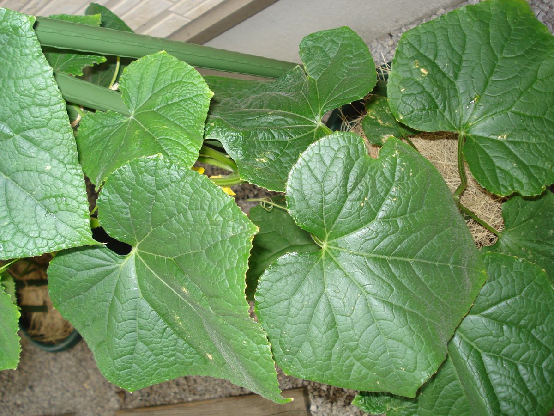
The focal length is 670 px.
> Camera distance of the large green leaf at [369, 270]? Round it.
51 centimetres
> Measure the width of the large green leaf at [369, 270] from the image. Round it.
19 centimetres
